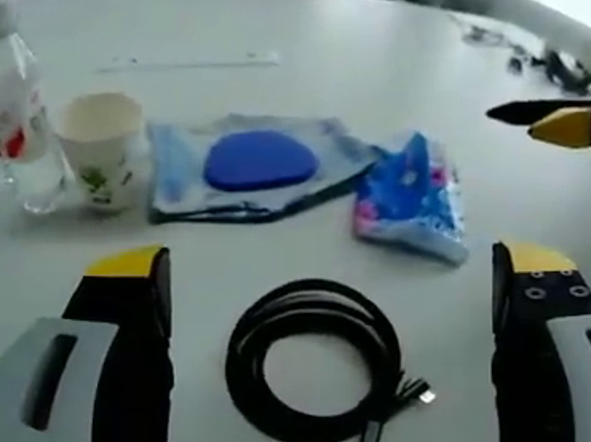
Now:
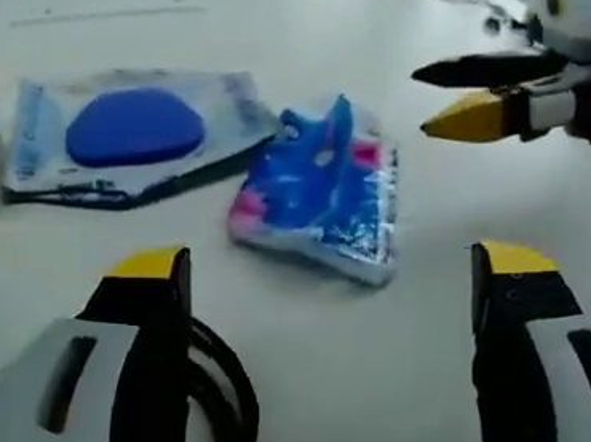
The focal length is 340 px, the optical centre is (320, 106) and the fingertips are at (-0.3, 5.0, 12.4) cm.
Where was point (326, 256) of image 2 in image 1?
[425, 242]
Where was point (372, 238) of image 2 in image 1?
[451, 231]
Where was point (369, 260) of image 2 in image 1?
[453, 243]
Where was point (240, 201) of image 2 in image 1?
[358, 211]
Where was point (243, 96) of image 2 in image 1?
[340, 136]
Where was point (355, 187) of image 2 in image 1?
[434, 197]
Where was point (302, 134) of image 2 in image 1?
[387, 163]
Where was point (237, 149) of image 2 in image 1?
[349, 174]
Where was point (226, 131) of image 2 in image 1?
[334, 162]
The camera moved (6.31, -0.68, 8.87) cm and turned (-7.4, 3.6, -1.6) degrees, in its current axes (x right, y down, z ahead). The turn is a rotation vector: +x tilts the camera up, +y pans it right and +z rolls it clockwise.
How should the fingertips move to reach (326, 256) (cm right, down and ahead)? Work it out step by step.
Match in image 1: (425, 242)
Lens distortion: too large to triangulate
Depth ≈ 17.8 cm
Right of the camera ≈ 0.3 cm
Down from the camera ≈ 8.4 cm
Offset = (right, down, depth) − fingertips = (0.3, 8.4, 17.8) − (-0.3, 5.0, 12.4) = (0.6, 3.4, 5.4) cm
Would the fingertips close on that exact spot? no
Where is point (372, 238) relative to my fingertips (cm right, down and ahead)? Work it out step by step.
Match in image 1: (451, 231)
Lens distortion: too large to triangulate
Depth ≈ 20.5 cm
Right of the camera ≈ 3.4 cm
Down from the camera ≈ 8.5 cm
Offset = (right, down, depth) − fingertips = (3.4, 8.5, 20.5) − (-0.3, 5.0, 12.4) = (3.7, 3.5, 8.1) cm
Would the fingertips close on that exact spot? no
